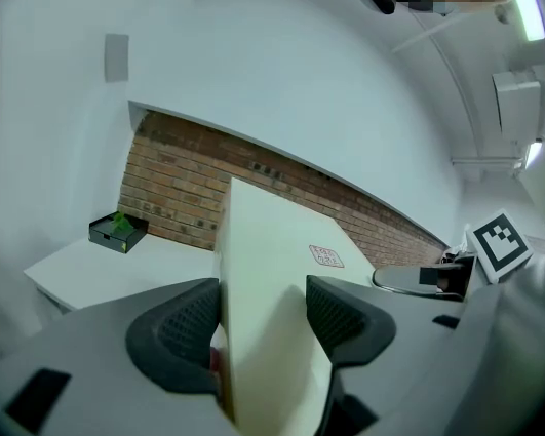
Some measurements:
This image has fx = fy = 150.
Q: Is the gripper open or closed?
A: The gripper is open, with its two fingers apart.
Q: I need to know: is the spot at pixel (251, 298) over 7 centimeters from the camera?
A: Yes.
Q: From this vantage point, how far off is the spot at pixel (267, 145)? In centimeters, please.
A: 76.7
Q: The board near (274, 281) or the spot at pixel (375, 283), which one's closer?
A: board near (274, 281)
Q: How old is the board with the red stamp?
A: Can't tell from the photo.
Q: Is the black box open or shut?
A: The black box is open at the top.
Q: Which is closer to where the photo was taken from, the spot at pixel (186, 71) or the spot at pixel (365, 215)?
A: spot at pixel (186, 71)
